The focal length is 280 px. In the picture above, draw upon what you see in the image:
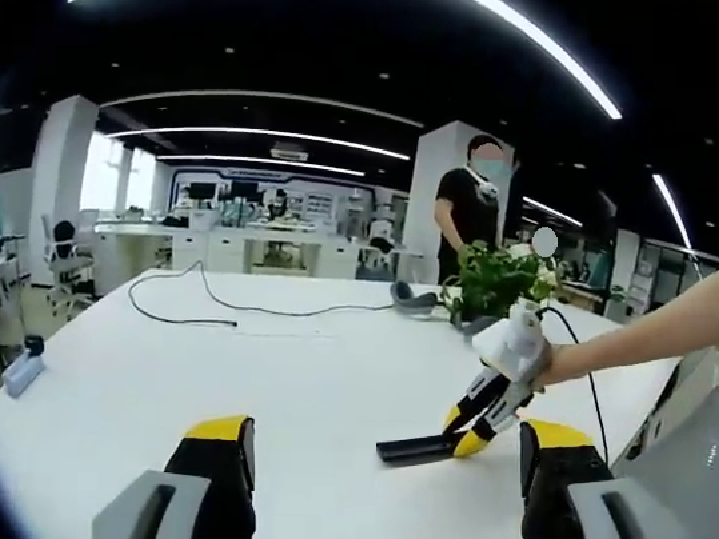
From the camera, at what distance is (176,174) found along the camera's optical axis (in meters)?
4.216

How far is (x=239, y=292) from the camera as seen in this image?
868mm

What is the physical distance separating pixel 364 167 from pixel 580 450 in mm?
5107

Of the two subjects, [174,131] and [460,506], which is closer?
[460,506]

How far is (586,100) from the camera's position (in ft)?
6.035

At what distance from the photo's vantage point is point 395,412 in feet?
1.266

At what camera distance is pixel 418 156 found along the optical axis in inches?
153.52

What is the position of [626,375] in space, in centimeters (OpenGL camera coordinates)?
(73.5, -29.0, -47.6)

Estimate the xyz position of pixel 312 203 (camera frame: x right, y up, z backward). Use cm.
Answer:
(-81.0, 112.5, -470.5)

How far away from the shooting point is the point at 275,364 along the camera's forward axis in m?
0.482

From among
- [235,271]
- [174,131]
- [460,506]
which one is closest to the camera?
[460,506]

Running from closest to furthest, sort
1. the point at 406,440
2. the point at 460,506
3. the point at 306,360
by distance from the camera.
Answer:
the point at 460,506 → the point at 406,440 → the point at 306,360

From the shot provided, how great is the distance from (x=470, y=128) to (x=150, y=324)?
366.9 cm

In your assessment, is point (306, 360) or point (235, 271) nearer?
point (306, 360)

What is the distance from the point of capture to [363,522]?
0.634 feet

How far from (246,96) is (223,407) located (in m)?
4.153

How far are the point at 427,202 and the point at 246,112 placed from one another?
3.079m

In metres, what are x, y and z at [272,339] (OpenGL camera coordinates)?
(-0.191, -0.150, -0.583)

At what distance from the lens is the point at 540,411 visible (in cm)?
37.9

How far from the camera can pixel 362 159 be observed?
4793 mm

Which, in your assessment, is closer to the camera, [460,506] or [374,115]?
[460,506]

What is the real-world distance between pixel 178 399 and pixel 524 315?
472mm

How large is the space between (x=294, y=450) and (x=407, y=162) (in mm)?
5152
